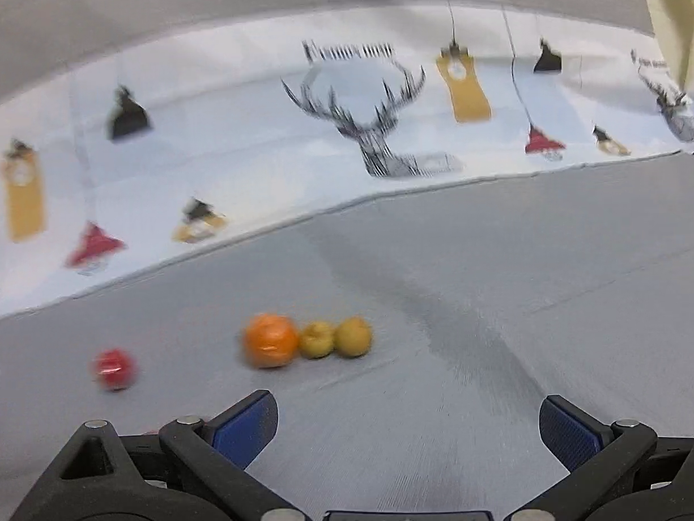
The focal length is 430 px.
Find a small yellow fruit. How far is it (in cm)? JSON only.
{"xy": [354, 333], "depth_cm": 28.4}
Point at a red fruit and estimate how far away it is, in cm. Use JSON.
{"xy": [115, 371], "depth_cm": 25.0}
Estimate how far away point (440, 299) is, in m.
0.330
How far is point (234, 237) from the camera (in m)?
0.406
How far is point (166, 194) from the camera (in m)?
0.428
